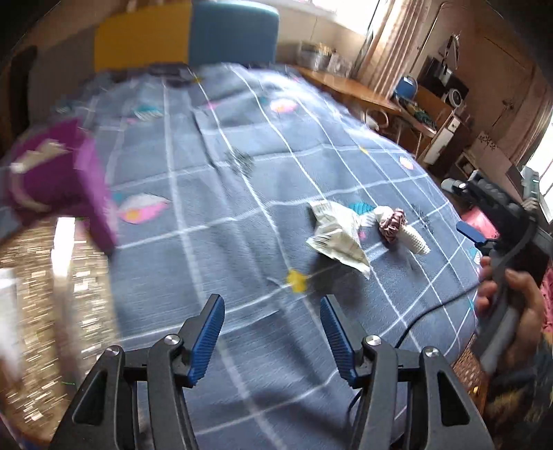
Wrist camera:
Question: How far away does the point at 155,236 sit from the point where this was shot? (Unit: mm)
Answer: 220 mm

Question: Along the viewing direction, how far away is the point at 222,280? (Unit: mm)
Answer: 211 mm

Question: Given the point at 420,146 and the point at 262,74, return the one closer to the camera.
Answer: The point at 262,74

